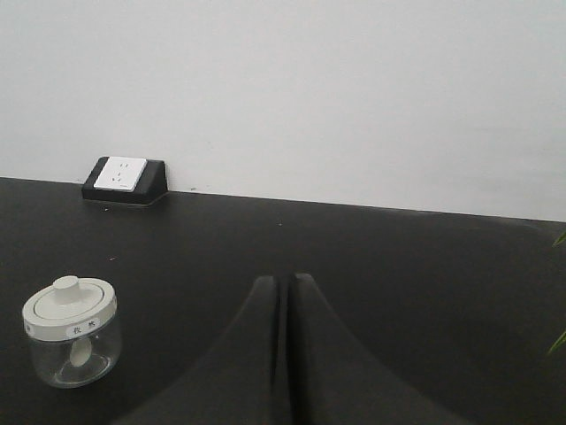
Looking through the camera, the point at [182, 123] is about 35 inches away.
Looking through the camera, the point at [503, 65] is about 29 inches away.
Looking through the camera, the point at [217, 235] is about 29 inches away.
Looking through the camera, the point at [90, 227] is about 30 inches away.
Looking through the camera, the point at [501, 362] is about 18 inches away.
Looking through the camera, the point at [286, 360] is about 4 inches away.
